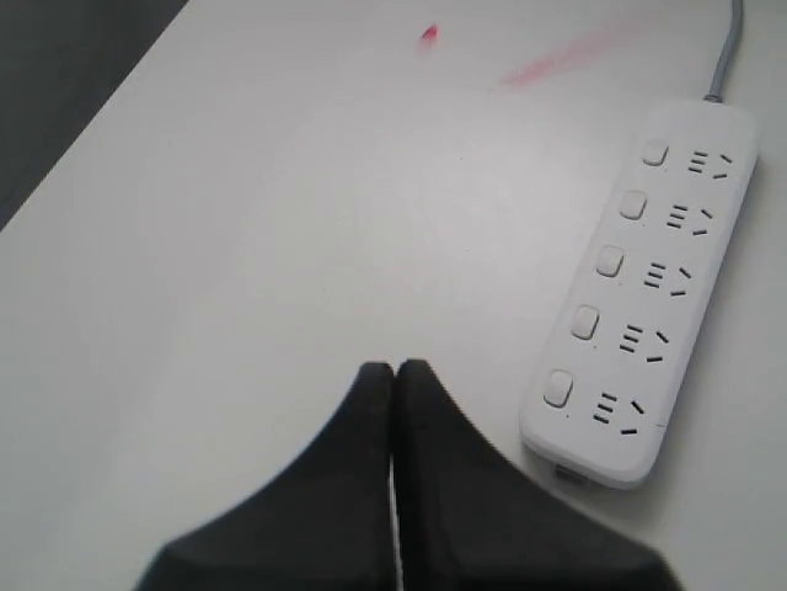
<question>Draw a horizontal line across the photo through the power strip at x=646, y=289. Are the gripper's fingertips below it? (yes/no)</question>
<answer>yes</answer>
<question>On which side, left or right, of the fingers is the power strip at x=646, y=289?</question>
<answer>right</answer>
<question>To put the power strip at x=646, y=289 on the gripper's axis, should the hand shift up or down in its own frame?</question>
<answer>down</answer>
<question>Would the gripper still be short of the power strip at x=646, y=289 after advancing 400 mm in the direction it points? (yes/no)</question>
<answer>no</answer>
